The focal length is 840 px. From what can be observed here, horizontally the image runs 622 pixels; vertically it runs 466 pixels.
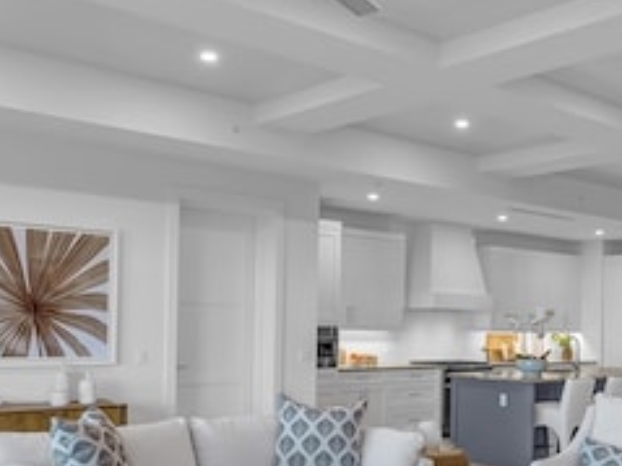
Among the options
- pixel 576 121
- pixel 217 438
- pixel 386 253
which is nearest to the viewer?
pixel 217 438

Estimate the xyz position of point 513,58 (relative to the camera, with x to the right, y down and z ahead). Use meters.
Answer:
(1.04, -0.88, 4.29)

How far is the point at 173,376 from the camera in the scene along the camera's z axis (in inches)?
249

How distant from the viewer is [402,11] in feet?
13.6

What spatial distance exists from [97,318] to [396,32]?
10.0ft

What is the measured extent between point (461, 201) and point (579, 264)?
396 centimetres

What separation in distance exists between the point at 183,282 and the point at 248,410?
120cm

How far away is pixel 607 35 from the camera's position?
3.86 metres

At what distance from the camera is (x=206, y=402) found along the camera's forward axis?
6836 millimetres

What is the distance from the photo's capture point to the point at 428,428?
4.79 metres

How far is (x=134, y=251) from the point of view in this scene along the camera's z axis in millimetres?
6312

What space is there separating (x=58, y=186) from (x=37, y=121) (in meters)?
0.75

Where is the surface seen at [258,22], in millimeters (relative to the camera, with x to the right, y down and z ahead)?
(-213, -929, 3929)

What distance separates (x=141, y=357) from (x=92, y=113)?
6.10ft

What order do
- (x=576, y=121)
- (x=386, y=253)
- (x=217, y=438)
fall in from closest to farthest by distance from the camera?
1. (x=217, y=438)
2. (x=576, y=121)
3. (x=386, y=253)

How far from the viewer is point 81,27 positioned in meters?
4.73

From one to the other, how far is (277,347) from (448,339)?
3.68 metres

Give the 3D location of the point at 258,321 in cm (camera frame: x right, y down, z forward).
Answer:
(-41, 74, 701)

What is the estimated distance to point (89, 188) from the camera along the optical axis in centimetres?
613

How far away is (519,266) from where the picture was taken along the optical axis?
10508 mm

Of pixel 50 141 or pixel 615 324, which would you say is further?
pixel 615 324

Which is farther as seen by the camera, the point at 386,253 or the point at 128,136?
the point at 386,253

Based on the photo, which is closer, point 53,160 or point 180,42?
point 180,42
